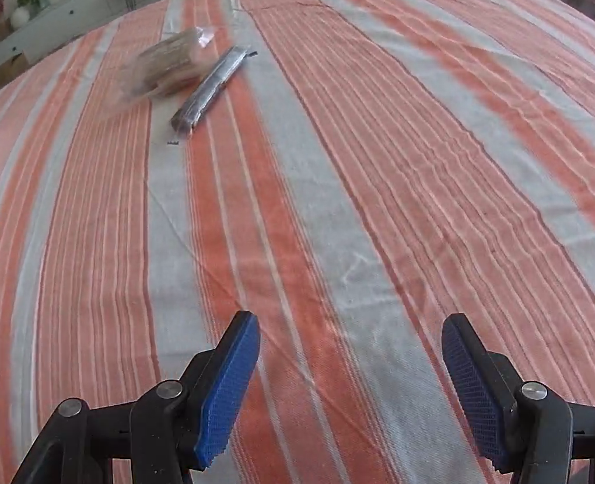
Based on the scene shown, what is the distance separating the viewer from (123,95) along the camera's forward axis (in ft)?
0.89

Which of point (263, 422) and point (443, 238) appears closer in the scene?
point (263, 422)

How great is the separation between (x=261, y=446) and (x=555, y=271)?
14.2 cm

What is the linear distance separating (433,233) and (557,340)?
0.07 m

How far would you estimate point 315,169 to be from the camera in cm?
18.7

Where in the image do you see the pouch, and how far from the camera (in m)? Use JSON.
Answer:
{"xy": [171, 62], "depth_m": 0.256}

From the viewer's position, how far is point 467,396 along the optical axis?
0.08 meters

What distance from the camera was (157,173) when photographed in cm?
21.0

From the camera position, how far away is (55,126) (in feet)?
0.95

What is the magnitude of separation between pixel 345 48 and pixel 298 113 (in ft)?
0.32

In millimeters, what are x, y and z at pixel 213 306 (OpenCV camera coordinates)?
(-37, 28, 153)

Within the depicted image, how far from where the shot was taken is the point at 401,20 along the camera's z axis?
0.28m

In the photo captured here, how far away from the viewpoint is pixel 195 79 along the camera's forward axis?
0.27 meters

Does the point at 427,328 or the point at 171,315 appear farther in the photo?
the point at 171,315

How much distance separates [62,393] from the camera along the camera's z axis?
13.9 centimetres

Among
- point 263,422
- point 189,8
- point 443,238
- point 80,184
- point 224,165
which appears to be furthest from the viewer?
point 189,8

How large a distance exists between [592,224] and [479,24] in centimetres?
24.4

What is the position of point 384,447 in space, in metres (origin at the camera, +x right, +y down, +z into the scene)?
(0.028, 0.073, 0.109)
